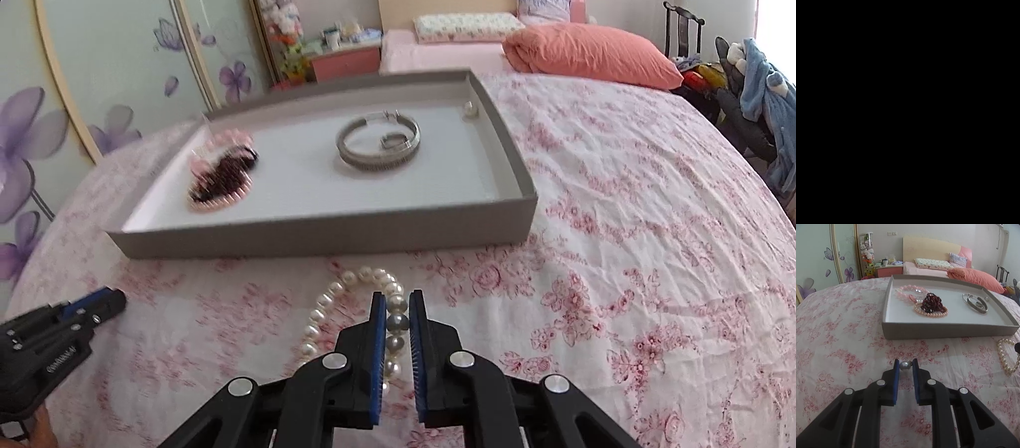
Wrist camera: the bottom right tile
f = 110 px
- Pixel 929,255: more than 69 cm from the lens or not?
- yes
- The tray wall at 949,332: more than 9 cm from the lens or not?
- yes
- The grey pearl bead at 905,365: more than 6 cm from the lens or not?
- yes
